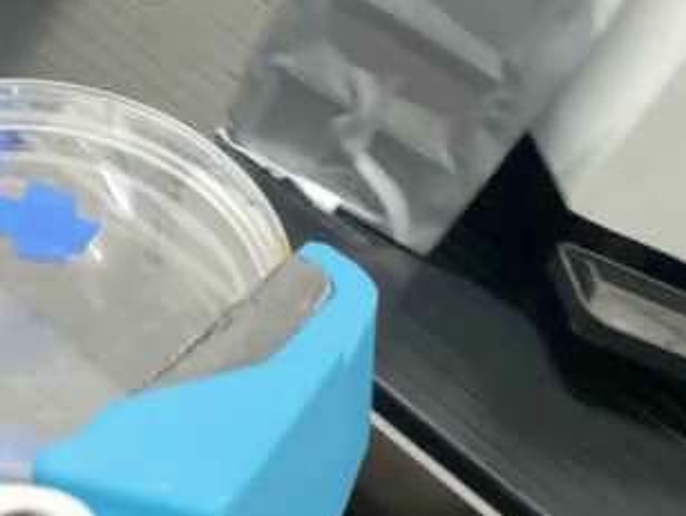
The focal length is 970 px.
(1) What's the difference between how far the surface at 651,266 is and how far the surface at 356,123 is from the camera? Round it. Write numbers in words.
Solution: Five centimetres.
(2) Tell me the distance from the viewpoint to the surface at 649,59. Round it. Write numbers in words.
Solution: Thirty-one centimetres.
(3) Estimate the camera's range to the surface at 606,269. Round it. Write numbers in words.
Solution: Thirty-four centimetres.
(4) Depth to the surface at 566,403, please. Round it. Write numbers in words.
Solution: Thirty-two centimetres.
(5) Is the surface at 479,90 less than 15 centimetres away from where the picture was taken?
Solution: No.
(6) Any idea how far the surface at 566,403 is from the surface at 651,266? Round it. Write numbers in words.
Solution: Nine centimetres.
(7) how about the surface at 544,146, is it farther than 20 centimetres from the camera
Solution: Yes.
(8) Now find how far the surface at 544,146 is from the surface at 606,269. Round it. Write numbers in words.
Solution: Five centimetres.
